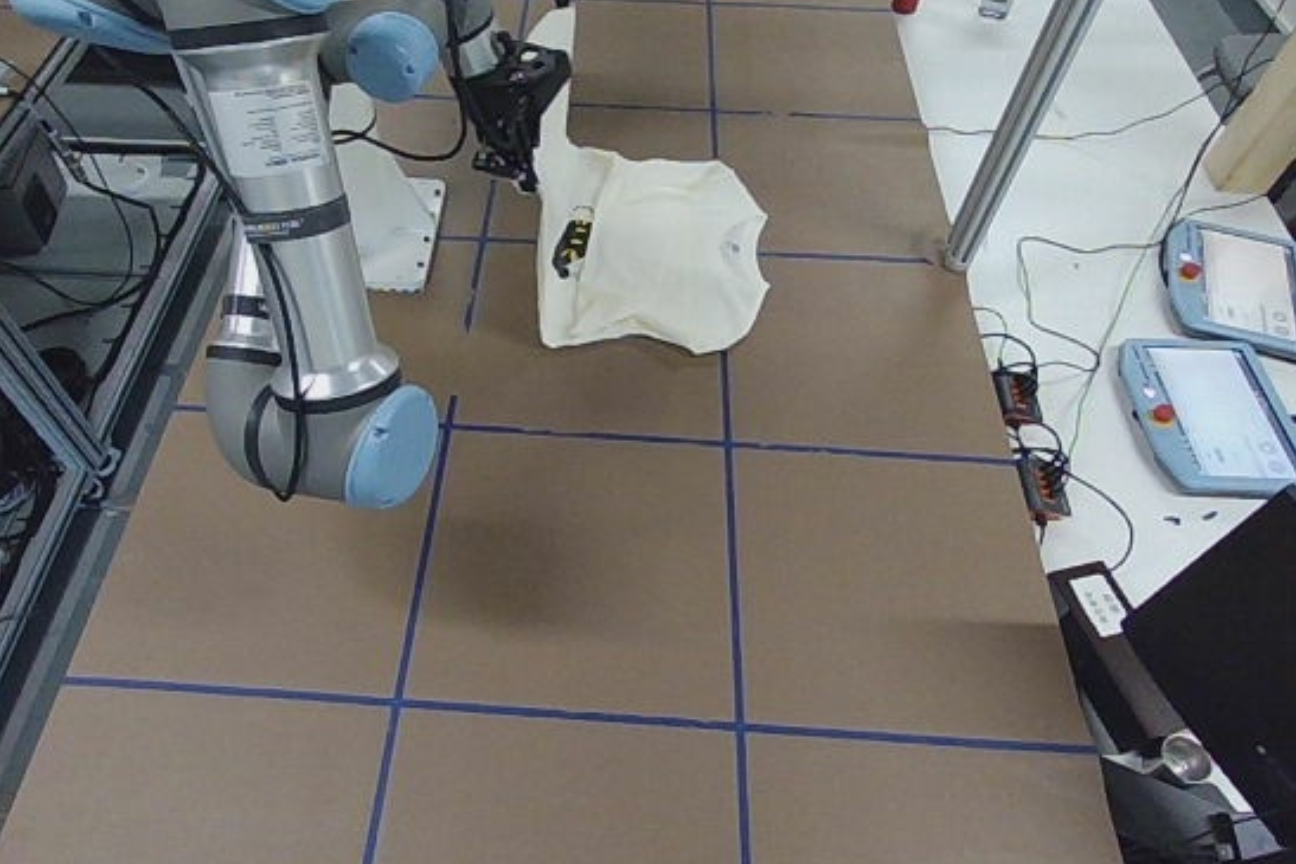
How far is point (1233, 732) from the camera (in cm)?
90.1
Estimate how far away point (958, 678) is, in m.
1.04
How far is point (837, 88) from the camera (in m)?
1.76
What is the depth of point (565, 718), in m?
1.01
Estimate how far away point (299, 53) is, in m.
0.64
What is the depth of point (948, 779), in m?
0.98
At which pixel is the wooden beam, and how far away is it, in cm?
(1280, 114), 158.2 cm
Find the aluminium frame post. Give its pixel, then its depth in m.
(1043, 98), 1.164 m
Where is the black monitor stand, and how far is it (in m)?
(1204, 699), 0.925 m
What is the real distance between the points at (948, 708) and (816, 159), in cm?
103.9
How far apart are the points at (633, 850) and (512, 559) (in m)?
0.38
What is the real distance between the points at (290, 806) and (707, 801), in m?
0.46
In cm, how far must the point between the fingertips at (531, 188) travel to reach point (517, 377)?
30.0
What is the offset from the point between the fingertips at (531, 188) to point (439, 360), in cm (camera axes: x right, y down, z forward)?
-14.8, 19.5, 21.7
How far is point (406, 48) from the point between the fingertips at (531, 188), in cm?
33.3
